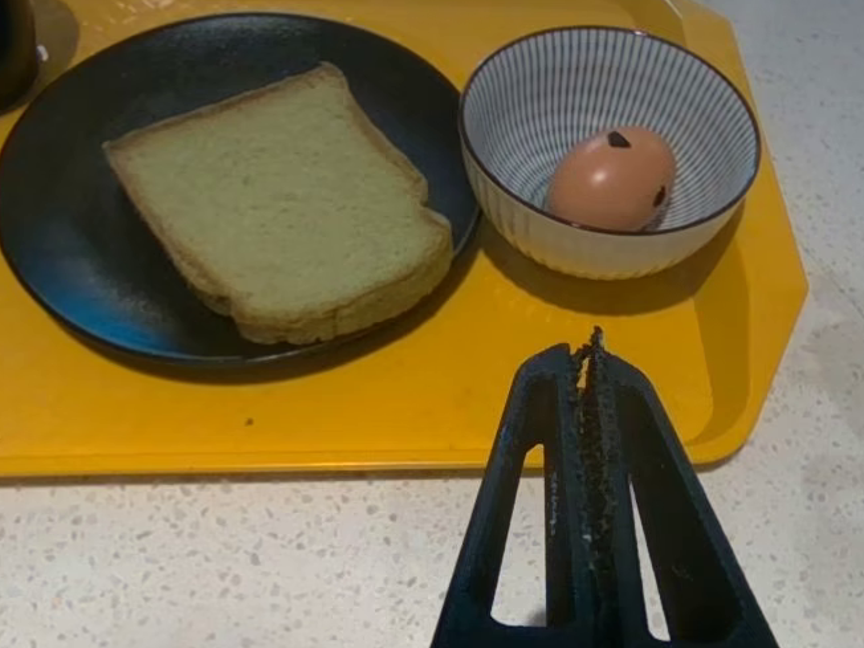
- how wide would u say the bread is
I need it in cm. Round it.
= 10
